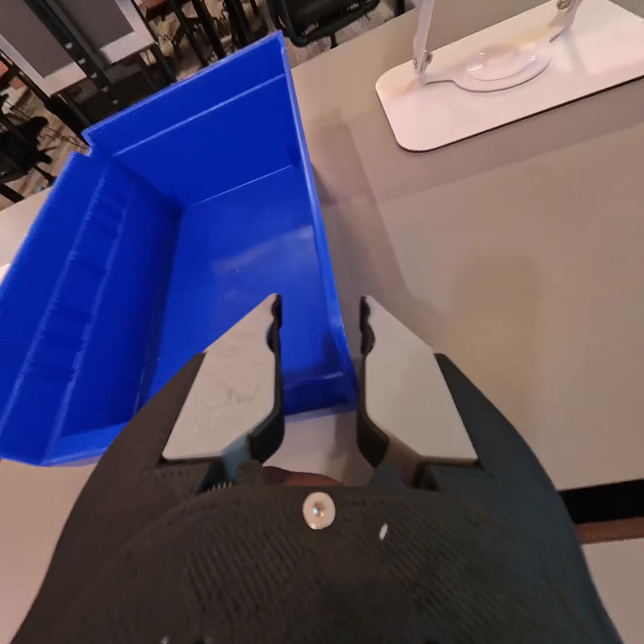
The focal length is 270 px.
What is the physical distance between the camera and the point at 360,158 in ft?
0.93

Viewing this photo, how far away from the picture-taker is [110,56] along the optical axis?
48.2cm

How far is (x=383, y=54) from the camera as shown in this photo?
35.7 cm

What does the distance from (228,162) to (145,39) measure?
41.6cm

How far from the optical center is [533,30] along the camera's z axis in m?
0.28

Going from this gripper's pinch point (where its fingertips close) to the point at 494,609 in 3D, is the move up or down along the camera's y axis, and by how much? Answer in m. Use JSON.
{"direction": "down", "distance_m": 0.057}

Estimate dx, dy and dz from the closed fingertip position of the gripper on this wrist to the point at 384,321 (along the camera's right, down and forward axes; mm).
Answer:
(26, 15, -43)

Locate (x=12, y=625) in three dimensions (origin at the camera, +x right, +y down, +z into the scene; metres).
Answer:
(-0.207, 0.203, 0.180)

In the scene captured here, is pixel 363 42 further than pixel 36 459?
Yes

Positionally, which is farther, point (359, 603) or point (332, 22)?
point (332, 22)

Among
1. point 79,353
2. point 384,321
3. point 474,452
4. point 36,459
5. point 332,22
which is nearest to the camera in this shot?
point 474,452

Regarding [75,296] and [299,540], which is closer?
[299,540]

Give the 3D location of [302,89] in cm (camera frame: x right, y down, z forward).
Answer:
(-2.8, -33.1, 38.4)

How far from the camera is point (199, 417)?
2.80 inches

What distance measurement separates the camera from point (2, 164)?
1802mm

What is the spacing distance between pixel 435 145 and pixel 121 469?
31.5 centimetres

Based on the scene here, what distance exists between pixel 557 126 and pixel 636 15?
15.9cm

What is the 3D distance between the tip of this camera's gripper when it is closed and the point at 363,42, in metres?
0.46

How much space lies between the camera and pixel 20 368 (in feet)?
0.56

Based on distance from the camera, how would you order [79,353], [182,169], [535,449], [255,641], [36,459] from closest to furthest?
[255,641], [535,449], [36,459], [79,353], [182,169]

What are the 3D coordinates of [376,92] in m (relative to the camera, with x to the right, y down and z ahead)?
(0.065, -0.274, 0.323)

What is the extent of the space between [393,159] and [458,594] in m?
0.31

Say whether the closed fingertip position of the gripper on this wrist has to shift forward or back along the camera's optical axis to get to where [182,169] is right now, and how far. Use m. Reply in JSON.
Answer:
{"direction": "forward", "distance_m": 0.147}

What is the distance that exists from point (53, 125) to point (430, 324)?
4.58m

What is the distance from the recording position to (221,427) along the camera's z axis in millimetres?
68

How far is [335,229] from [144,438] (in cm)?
22.4

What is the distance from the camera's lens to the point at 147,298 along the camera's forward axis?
10.59 inches
